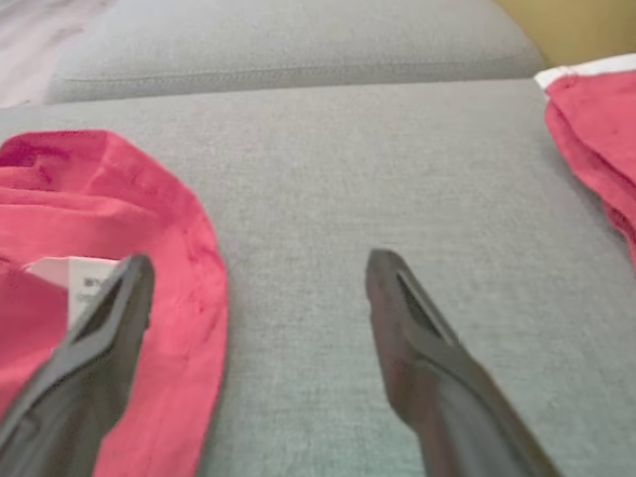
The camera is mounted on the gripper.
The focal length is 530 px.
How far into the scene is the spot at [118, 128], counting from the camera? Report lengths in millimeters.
322 millimeters
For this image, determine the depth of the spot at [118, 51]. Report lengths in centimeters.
55.2 centimeters
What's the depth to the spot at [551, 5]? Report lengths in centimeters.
60.5 centimeters
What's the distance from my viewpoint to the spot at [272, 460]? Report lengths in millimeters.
152 millimeters
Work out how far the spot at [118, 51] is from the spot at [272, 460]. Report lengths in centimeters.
52.2 centimeters
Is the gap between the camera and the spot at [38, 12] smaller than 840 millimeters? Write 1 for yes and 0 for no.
0
